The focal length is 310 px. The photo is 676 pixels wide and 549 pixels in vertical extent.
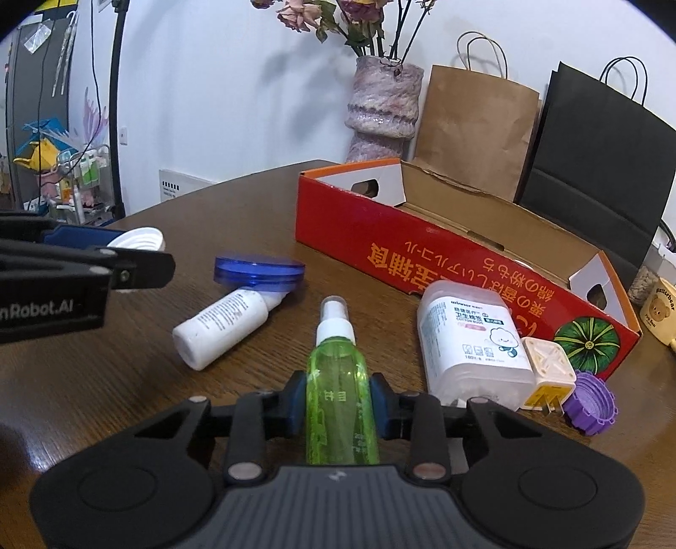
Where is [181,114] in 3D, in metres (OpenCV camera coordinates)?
(-0.543, -0.655, 0.833)

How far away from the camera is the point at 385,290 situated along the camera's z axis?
0.878ft

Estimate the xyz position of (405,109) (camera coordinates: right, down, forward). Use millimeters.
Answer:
(115, -339, 458)

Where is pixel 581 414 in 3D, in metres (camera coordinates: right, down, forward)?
(0.166, 0.075, 0.158)

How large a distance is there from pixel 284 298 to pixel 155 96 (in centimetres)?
120.2

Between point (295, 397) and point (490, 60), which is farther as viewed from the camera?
point (490, 60)

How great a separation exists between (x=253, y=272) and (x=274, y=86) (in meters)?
0.708

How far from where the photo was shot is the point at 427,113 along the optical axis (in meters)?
0.490

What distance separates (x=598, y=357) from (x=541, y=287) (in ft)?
0.261

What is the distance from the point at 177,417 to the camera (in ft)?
0.248

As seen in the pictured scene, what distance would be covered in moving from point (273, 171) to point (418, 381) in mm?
476

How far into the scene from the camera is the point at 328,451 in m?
0.106

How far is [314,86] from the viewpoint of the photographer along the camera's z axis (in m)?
0.604

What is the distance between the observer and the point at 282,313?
0.224 meters

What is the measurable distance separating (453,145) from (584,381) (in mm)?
456

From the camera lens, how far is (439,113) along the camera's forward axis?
0.474 metres

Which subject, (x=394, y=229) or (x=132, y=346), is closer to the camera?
(x=132, y=346)

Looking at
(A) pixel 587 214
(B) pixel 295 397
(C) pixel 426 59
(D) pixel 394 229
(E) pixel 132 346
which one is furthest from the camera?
(C) pixel 426 59

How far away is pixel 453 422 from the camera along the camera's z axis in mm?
86

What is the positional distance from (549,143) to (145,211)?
1.928 ft

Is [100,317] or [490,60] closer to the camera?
[100,317]

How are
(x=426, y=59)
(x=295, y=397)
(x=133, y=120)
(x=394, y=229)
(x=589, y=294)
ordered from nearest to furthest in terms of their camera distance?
1. (x=295, y=397)
2. (x=394, y=229)
3. (x=589, y=294)
4. (x=426, y=59)
5. (x=133, y=120)

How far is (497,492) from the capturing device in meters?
0.046
